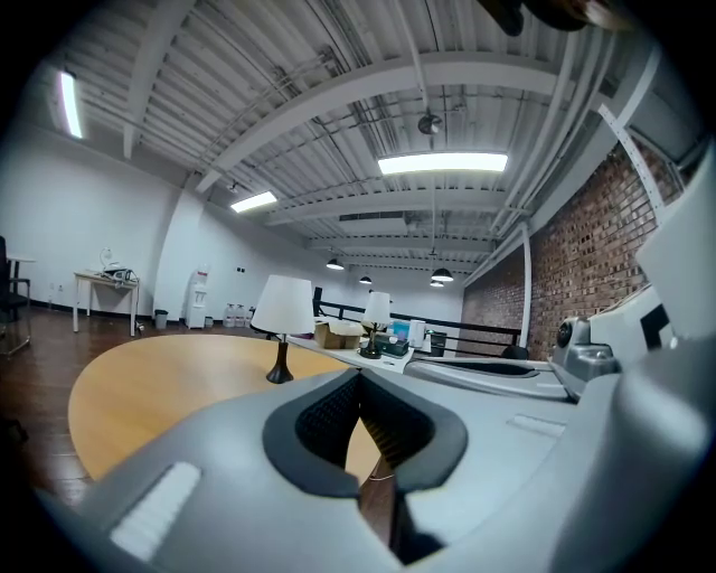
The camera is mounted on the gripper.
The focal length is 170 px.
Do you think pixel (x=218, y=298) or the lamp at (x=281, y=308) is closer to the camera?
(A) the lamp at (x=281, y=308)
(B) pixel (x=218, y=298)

(A)

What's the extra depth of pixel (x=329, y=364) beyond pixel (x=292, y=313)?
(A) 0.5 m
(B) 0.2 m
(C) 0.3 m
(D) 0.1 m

(C)

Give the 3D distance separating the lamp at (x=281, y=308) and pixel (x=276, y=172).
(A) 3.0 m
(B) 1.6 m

(A)

